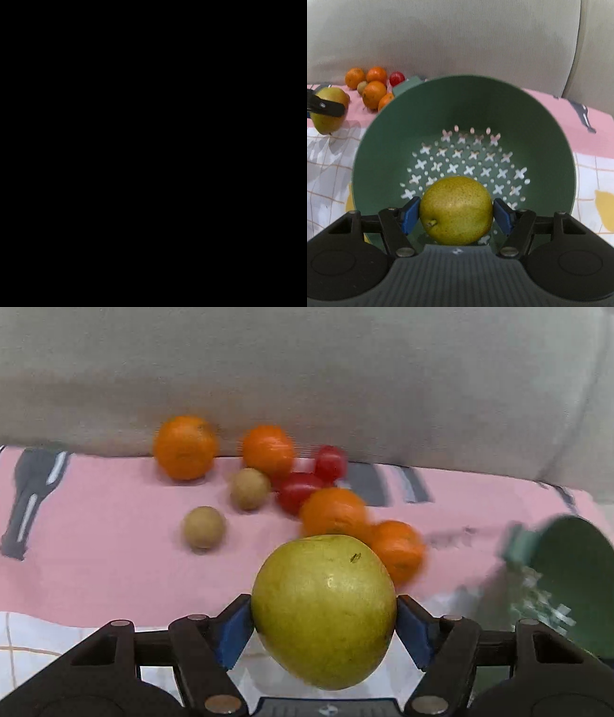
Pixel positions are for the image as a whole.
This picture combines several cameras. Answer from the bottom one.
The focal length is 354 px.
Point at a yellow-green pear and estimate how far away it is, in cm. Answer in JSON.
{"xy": [323, 608], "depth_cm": 11.8}
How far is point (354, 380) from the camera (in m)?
0.242
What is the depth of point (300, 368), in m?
0.225
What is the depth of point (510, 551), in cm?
19.3
